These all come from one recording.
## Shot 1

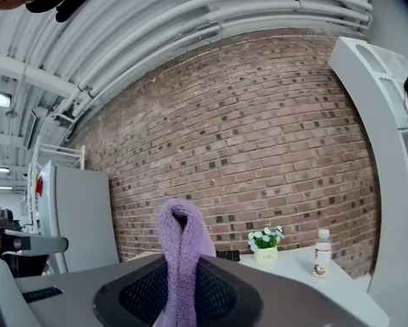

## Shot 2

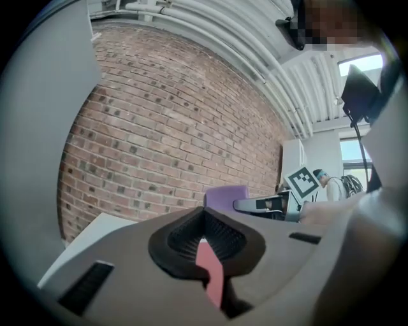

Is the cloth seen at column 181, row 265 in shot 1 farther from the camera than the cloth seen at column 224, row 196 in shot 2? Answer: No
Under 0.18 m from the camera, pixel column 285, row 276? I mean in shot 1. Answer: No
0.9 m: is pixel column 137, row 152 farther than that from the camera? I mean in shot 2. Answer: No
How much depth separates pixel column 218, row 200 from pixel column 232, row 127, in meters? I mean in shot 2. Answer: 0.564
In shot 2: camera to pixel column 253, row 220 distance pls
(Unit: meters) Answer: 0.071
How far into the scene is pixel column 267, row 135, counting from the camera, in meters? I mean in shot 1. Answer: 0.805
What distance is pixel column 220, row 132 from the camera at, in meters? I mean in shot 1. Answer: 0.885
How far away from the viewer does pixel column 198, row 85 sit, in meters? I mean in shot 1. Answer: 1.024
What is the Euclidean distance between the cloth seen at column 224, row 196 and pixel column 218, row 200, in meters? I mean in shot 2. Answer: 0.022
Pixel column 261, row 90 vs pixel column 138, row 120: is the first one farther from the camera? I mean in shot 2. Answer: Yes
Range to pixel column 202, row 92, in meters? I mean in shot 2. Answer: 0.675
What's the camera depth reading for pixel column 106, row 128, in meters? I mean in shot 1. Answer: 1.266
